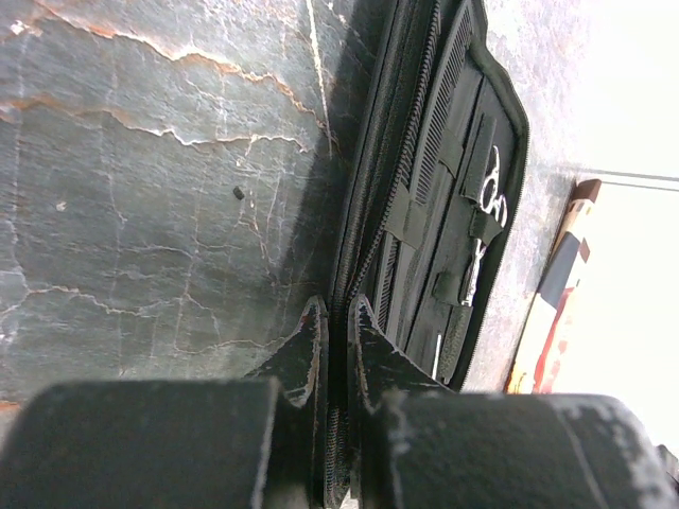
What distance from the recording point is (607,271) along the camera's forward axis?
77.3 cm

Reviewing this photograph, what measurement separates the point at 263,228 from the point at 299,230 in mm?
19

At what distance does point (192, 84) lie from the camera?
0.376ft

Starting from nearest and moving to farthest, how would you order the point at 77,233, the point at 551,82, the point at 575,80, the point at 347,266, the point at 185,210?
the point at 77,233 < the point at 185,210 < the point at 347,266 < the point at 551,82 < the point at 575,80

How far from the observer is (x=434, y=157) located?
8.75 inches

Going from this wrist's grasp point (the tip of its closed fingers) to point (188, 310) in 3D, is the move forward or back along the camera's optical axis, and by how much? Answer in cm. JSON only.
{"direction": "back", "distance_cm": 1.9}

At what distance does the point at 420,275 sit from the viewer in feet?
0.797

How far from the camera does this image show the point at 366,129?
6.20 inches

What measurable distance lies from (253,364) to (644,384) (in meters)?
0.787

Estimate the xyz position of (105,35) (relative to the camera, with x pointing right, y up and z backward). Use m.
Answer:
(-0.056, 0.051, -0.095)

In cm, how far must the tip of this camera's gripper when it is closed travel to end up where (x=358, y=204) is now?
3.9

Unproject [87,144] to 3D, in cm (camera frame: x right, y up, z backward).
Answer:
(-6.1, 2.6, -9.8)

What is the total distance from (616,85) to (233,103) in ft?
2.413

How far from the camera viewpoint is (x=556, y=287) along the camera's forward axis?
549 mm

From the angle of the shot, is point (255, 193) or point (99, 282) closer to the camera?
point (99, 282)

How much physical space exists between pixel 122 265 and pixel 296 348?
53 millimetres

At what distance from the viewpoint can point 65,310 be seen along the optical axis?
102 millimetres

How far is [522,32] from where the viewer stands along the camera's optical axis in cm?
29.6

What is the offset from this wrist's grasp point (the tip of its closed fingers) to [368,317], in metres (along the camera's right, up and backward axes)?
(0.009, 0.000, 0.024)

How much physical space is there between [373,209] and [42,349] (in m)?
0.115

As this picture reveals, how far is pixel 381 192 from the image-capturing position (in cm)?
17.1

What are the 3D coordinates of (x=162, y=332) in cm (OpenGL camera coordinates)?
(-5.5, -2.3, -12.5)

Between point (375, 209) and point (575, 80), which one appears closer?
point (375, 209)

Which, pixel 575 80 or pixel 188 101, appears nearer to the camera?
pixel 188 101

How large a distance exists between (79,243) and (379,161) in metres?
0.107

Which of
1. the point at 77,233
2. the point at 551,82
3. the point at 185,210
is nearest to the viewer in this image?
the point at 77,233

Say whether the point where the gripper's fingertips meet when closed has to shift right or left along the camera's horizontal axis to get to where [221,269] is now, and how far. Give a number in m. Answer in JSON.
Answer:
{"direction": "left", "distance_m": 0.039}
